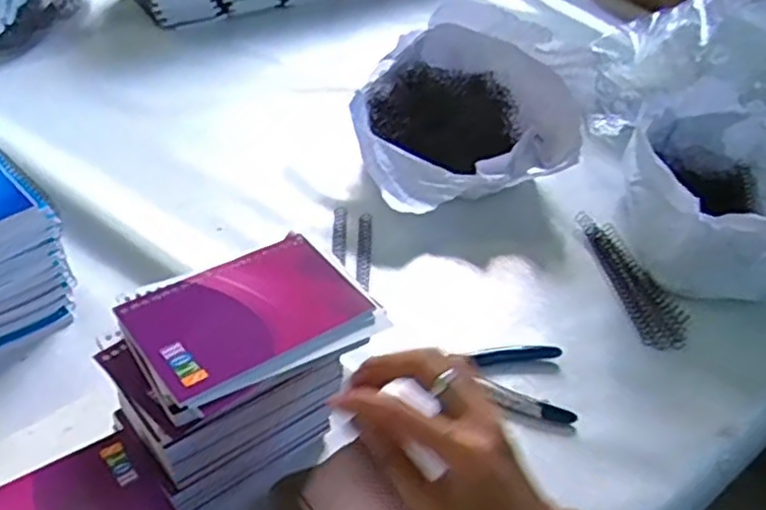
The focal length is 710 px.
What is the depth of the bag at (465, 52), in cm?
73.3
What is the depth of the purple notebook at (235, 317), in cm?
40.9
